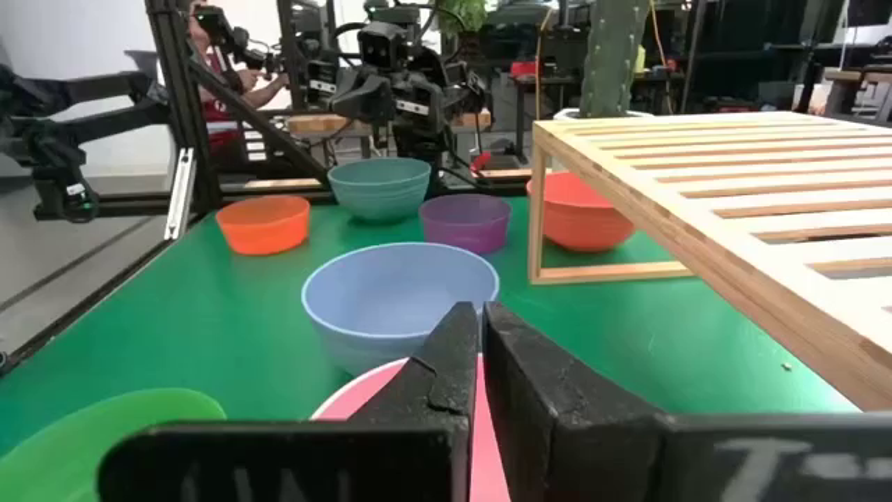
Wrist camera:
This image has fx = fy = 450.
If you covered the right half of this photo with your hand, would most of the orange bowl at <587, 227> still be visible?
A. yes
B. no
B
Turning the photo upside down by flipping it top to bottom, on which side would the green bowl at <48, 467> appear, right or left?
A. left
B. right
A
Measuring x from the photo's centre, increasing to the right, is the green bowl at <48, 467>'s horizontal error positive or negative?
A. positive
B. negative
B
